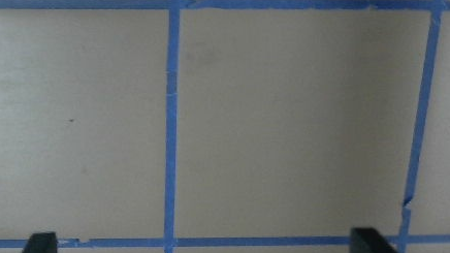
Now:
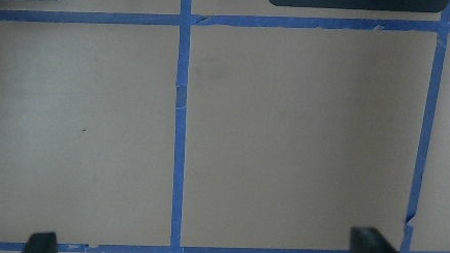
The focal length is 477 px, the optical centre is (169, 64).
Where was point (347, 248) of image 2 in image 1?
[344, 235]
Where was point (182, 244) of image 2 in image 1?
[175, 235]
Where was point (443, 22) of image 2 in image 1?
[436, 0]
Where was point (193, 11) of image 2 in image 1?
out of view
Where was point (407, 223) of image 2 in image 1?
[404, 206]
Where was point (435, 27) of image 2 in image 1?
[428, 5]
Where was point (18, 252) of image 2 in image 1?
[9, 250]
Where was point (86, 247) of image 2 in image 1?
[76, 241]
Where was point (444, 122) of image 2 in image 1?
[439, 103]
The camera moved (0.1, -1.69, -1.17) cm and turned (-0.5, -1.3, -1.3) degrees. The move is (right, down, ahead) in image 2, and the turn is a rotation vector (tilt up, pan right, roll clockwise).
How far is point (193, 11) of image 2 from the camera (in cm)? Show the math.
Match in image 1: out of view, so can't triangulate
Depth by eye ~ 43.2 cm
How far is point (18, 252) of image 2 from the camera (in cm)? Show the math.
Match in image 1: (9, 250)
Lens distortion: small
Corrected for the turn = (9, 250) rotated by (0.5, 1.3, 1.3) degrees = (17, 240)
Shift in y = 240 - 252 = -12 px
Pixels from centre = 240 - 64 = 176 px
Depth = (focal length * move down - pixels from centre * move ahead) / shift = (477 * (-1.69) - 176 * (-1.17)) / (-12) = (-806.13 - (-205.92)) / (-12) = -600.21 / (-12) = 50.0 cm
